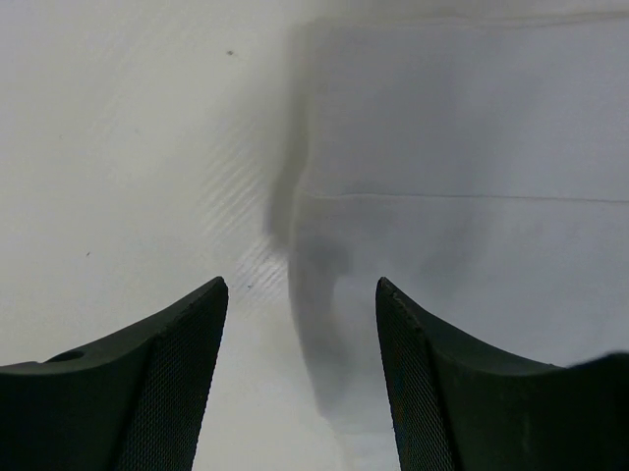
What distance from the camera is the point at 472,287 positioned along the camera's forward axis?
0.17 metres

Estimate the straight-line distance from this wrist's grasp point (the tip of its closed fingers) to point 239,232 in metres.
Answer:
0.05

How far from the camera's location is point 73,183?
0.608 feet

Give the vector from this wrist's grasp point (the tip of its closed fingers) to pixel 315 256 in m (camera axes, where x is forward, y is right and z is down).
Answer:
(0.030, 0.007, -0.009)

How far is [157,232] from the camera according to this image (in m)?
0.19

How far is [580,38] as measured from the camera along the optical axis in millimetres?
136

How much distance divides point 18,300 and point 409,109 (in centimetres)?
23.1

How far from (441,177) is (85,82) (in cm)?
15.9

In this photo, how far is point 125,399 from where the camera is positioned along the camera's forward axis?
0.225 feet

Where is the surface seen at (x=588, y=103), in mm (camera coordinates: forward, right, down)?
(142, 102, -51)

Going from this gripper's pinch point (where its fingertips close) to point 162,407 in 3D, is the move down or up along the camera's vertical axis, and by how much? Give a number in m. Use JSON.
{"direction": "down", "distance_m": 0.021}

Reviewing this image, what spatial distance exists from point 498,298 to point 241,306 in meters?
0.12

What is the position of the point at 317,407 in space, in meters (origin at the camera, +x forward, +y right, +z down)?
(0.209, 0.002, 0.092)

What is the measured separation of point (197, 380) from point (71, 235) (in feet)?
0.43

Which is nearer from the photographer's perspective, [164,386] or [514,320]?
[164,386]

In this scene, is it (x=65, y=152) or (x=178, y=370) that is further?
(x=65, y=152)

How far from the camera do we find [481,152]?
0.504 ft

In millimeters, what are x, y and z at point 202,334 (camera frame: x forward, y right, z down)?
(114, -33, 28)

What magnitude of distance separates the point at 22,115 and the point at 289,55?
5.10 inches

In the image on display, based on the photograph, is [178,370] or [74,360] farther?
[178,370]

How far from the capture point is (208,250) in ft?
0.61

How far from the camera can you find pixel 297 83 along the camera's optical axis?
0.510 ft

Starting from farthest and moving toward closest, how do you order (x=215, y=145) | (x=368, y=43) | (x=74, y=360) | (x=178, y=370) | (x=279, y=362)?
(x=279, y=362) > (x=215, y=145) > (x=368, y=43) > (x=178, y=370) > (x=74, y=360)

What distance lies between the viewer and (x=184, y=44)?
0.16 meters

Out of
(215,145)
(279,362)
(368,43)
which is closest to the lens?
(368,43)

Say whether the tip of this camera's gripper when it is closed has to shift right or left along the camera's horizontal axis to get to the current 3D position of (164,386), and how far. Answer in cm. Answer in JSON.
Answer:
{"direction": "left", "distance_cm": 2.8}

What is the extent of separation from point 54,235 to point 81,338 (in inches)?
2.44
